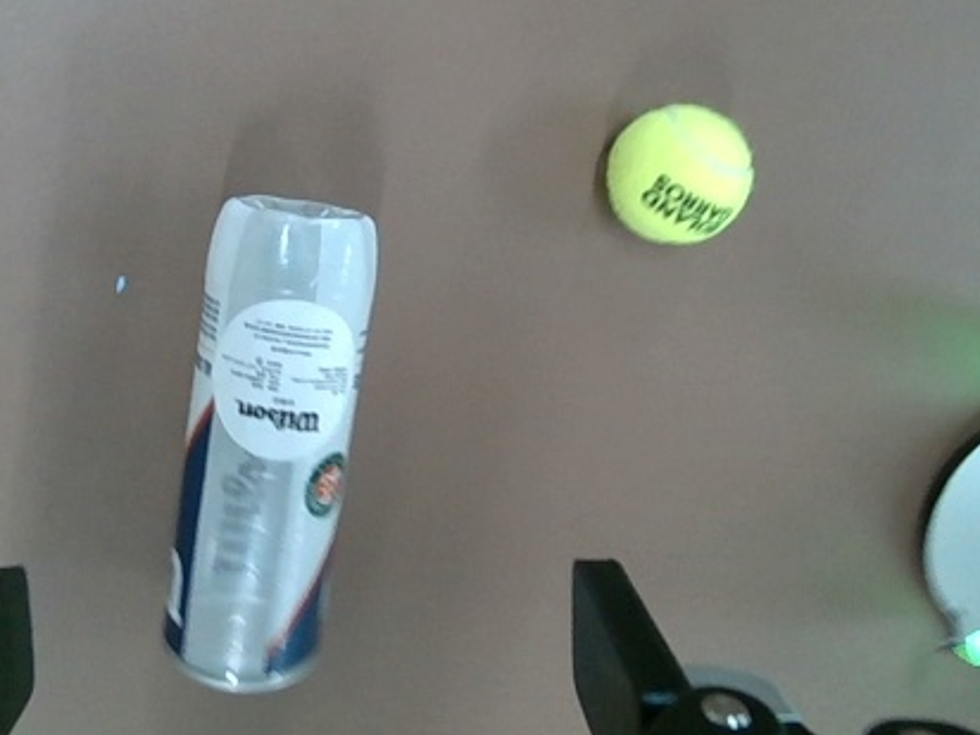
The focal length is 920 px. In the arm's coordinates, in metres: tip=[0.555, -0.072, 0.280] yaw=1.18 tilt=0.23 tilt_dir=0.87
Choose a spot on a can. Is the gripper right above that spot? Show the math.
Can: pixel (274, 438)
Going straight down, the gripper lands at: (205, 278)
Gap right in the picture ≈ 0.024 m
Gap up in the picture ≈ -0.065 m
Picture right, in the arm's axes = (cos(yaw), sin(yaw)) = (cos(1.18), sin(1.18)) = (0.381, 0.925)
Picture up, in the arm's axes = (-sin(yaw), cos(yaw)) = (-0.925, 0.381)
Move = gap right × picture right + gap up × picture up = 0.024 × (0.381, 0.925) + (-0.065) × (-0.925, 0.381) = (0.069, -0.003) m
New position = tip + move = (0.555, -0.072) + (0.069, -0.003) = (0.624, -0.075) m
Length of the move = √(0.069² + (-0.003)²) = 0.069 m
Lined up (within 0.02 m)? 0.069 ≥ 0.02, so no
